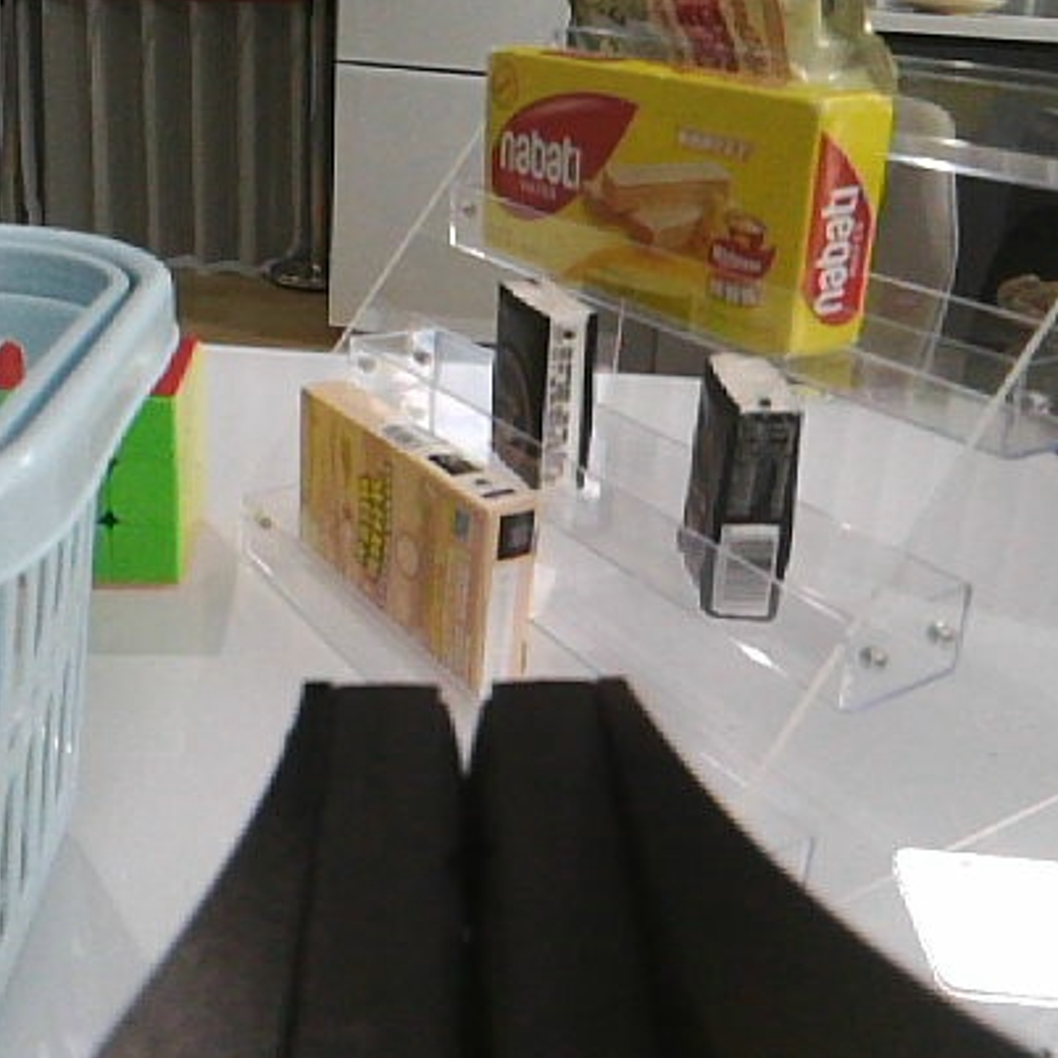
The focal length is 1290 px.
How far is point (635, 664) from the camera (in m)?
0.549
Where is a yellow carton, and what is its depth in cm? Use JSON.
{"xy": [704, 196], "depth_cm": 48.6}
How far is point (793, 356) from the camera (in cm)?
47.1
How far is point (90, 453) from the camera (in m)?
0.271
